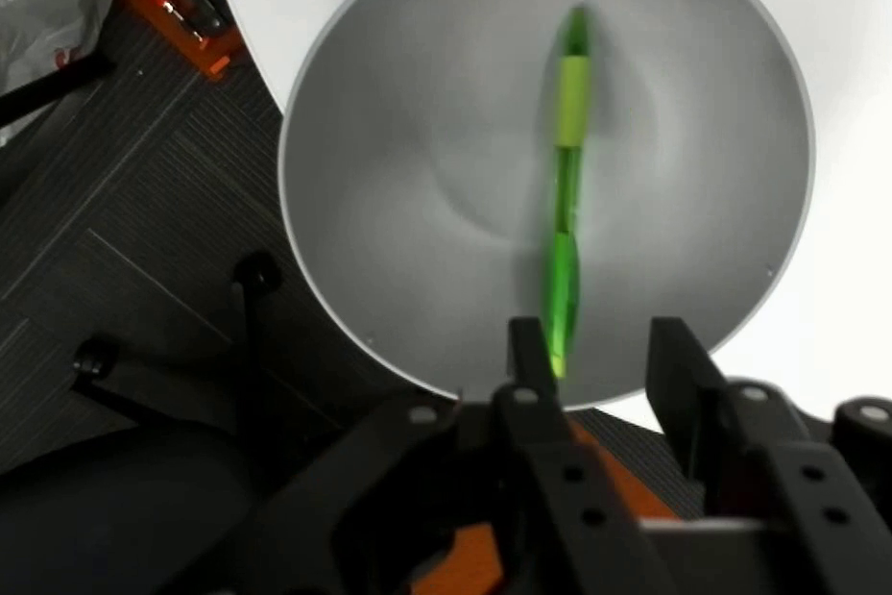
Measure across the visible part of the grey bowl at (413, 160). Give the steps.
True span: about 17.2 cm
Edges: (279, 173), (810, 173)
Span in the image = 810 - 279 = 531 px
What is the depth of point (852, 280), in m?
0.32
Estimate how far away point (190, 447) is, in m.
0.88
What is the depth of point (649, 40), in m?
0.26
